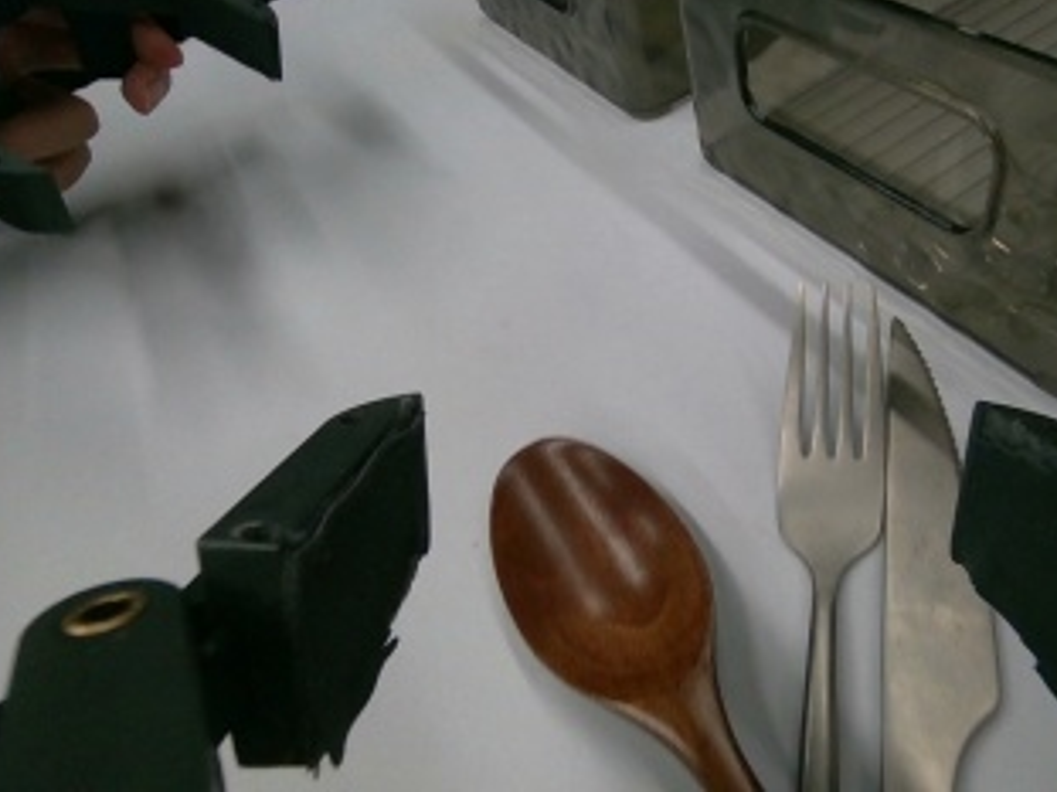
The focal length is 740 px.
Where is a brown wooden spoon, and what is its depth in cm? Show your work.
Position in the image: (606, 572)
Edges: (527, 646), (712, 600)
Apparent size = √((712 - 527)² + (646 - 600)²) = 191 px
Real size ≈ 3.8 cm
Distance from the camera = focal length · real size / apparent size = 740 · 3.8 / 191 = 14.7 cm
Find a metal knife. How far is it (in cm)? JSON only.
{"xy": [926, 552], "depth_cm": 15.2}
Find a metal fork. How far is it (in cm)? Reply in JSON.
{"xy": [830, 436], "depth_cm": 17.6}
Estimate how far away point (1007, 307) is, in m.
0.166
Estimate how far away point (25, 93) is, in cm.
26.0
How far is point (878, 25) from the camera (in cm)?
15.1
